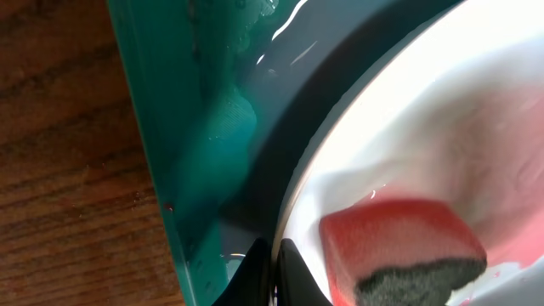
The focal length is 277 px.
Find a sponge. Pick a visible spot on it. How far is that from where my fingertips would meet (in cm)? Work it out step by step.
Where the fingertips would meet: at (270, 252), depth ≈ 9.5 cm
Sponge: at (399, 246), depth ≈ 9.4 cm
Ahead = object depth - fingertip depth = 9.4 - 9.5 = -0.1 cm
Right of the fingertips ≈ 4.4 cm
Down from the fingertips ≈ -0.2 cm
Straight-line distance = sqrt(ahead^2 + right^2 + down^2) = sqrt((-0.1)^2 + 4.4^2 + (-0.2)^2) = 4.4 cm
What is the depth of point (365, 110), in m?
0.087
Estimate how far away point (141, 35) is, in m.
0.065
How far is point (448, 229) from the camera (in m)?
0.101
